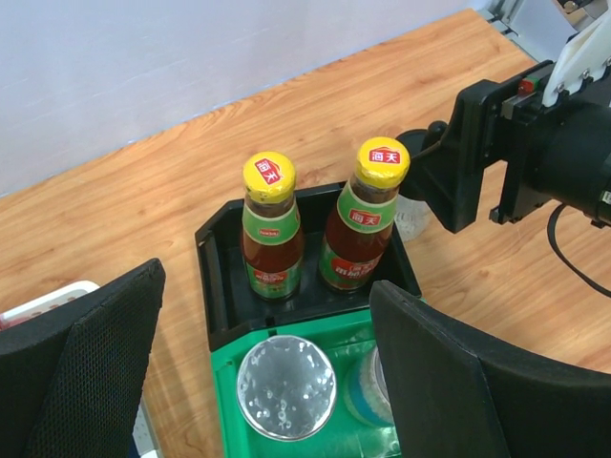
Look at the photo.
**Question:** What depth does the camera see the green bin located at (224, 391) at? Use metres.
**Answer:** 0.341

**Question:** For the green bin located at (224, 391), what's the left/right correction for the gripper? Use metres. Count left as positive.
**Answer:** +0.034

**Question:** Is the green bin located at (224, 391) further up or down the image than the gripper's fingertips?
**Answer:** Down.

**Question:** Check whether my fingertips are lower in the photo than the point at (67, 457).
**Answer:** Nope.

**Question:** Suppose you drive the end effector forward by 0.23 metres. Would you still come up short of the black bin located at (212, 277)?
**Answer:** Nope.

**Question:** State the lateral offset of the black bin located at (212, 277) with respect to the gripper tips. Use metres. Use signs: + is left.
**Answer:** +0.052

